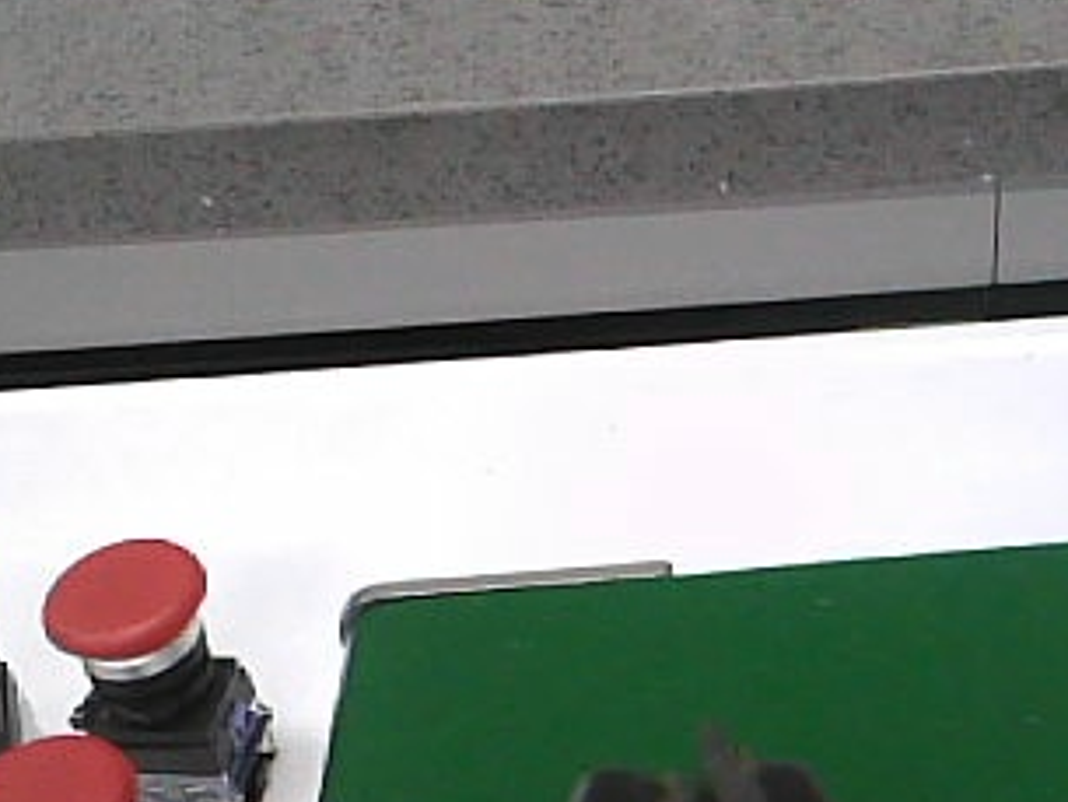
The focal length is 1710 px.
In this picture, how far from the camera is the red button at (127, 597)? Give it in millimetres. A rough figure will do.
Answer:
407 mm
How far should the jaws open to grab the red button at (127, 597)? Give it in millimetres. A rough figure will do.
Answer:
37 mm
